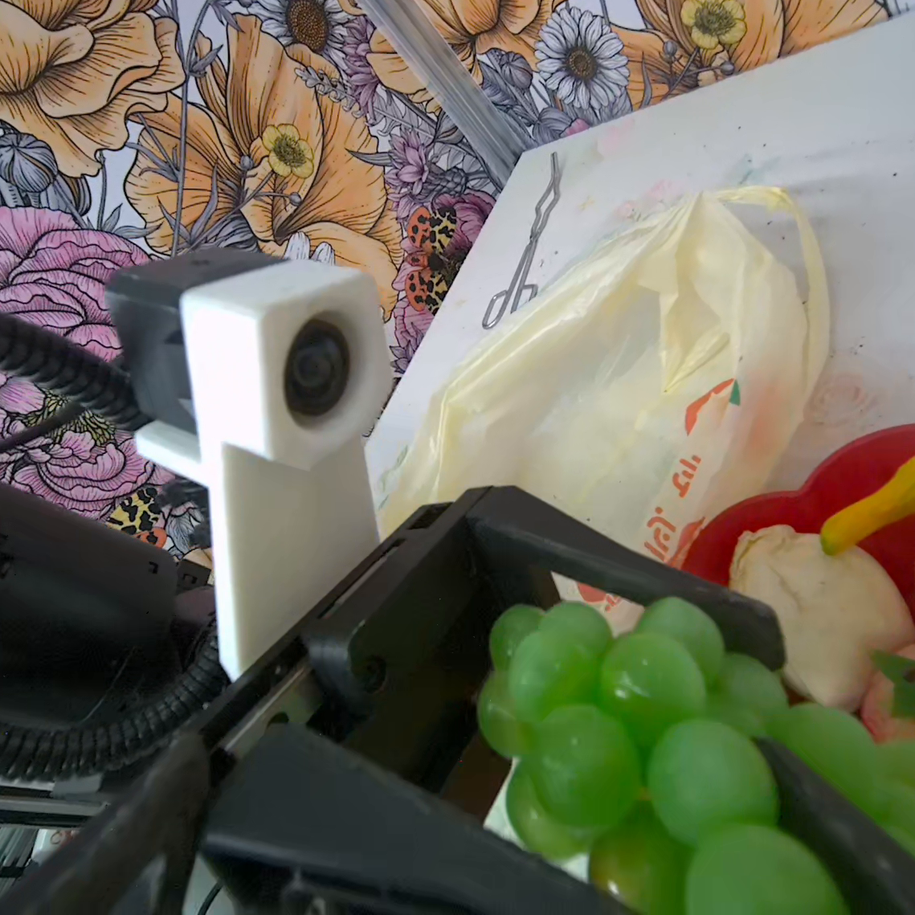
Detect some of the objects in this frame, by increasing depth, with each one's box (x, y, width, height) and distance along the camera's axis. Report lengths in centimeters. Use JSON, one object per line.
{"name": "pale yellow plastic bag", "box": [380, 186, 449, 378], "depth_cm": 43.4}
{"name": "metal tongs", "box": [482, 153, 80, 177], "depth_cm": 63.9}

